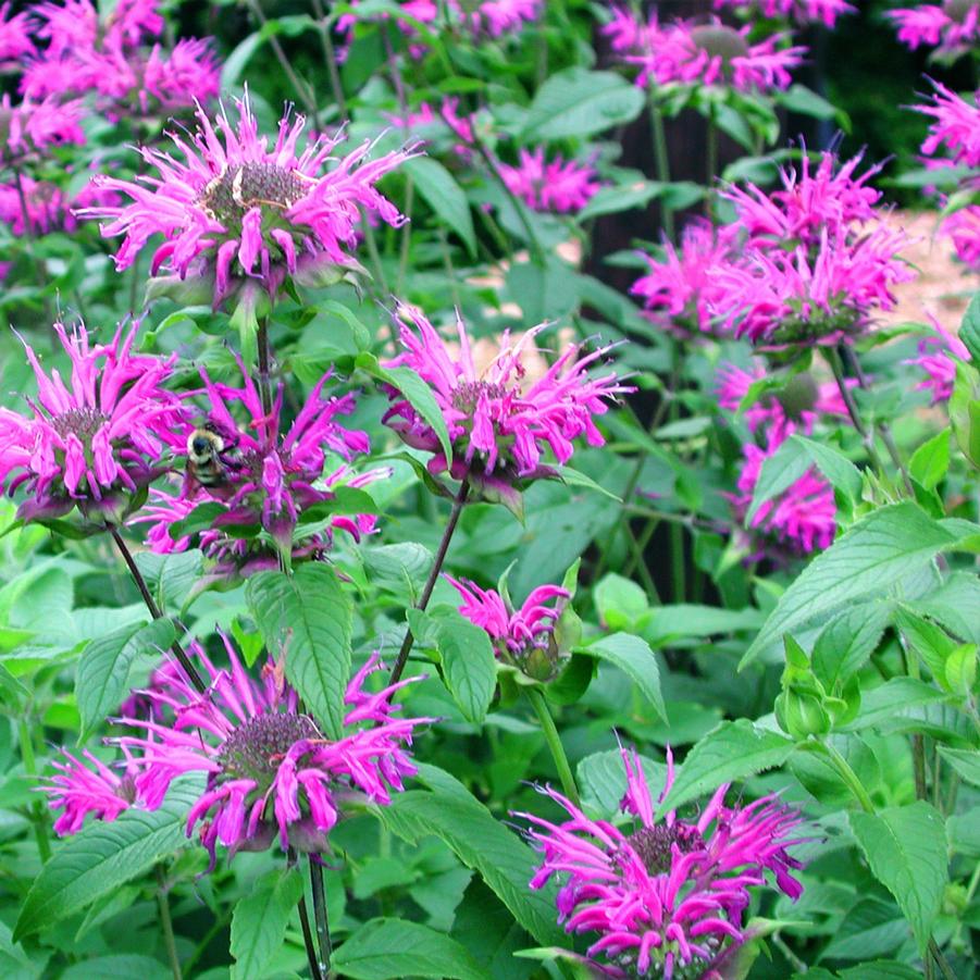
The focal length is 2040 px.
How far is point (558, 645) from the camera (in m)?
0.46
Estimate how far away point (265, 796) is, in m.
0.42
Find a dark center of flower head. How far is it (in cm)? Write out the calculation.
Pixel: (251, 189)
Edges: (197, 199), (306, 180)
Apparent span = √((306 - 197)² + (199 - 180)²) = 111 px
Real span ≈ 2.3 cm
Depth = focal length · real span / apparent span = 2040 · 2.3 / 111 = 42.3 cm
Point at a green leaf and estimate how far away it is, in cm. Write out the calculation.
Pixel: (856, 570)
Edges: (739, 666), (930, 518)
Apparent span = √((930 - 739)² + (666 - 518)²) = 242 px
Real span ≈ 4.9 cm
Depth = focal length · real span / apparent span = 2040 · 4.9 / 242 = 41.3 cm
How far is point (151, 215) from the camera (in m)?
0.44
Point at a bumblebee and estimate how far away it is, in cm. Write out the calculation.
Pixel: (211, 457)
Edges: (205, 422), (219, 486)
Apparent span = √((219 - 205)² + (486 - 422)²) = 66 px
Real span ≈ 1.4 cm
Depth = focal length · real span / apparent span = 2040 · 1.4 / 66 = 43.3 cm
